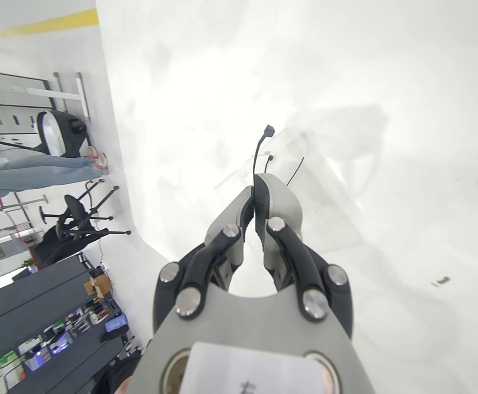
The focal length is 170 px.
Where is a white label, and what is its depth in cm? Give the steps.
Pixel: (214, 369)
Edges: (186, 368), (320, 368)
Size in the image = 320 - 186 = 134 px
Actual size ≈ 3.8 cm
Distance from the camera = focal length · actual size / size in the image = 170 · 3.8 / 134 = 4.8 cm
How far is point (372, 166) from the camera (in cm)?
12.8
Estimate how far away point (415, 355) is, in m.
0.15
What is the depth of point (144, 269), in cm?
243.2
